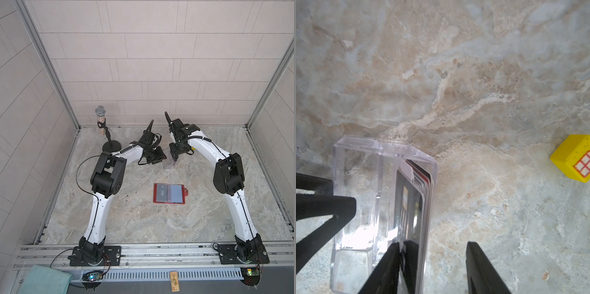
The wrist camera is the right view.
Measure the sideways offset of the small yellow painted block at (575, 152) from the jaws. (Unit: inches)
Should be 4.9 inches to the right.
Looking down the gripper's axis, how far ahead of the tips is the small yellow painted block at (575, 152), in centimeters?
Looks like 6.6 centimeters.
